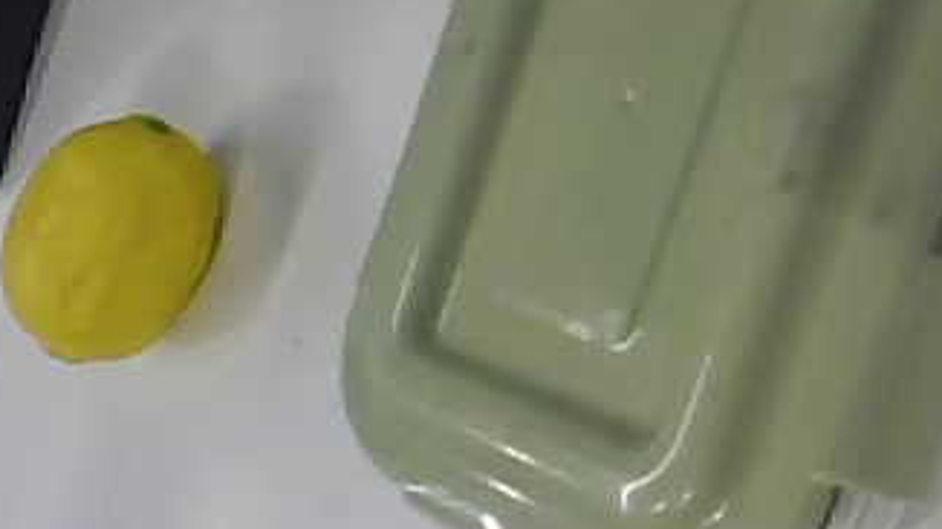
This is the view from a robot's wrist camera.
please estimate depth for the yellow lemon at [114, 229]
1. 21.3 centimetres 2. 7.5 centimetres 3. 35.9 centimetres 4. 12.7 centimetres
3.
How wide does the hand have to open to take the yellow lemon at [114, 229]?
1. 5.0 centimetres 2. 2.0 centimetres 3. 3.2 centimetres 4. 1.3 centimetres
1.
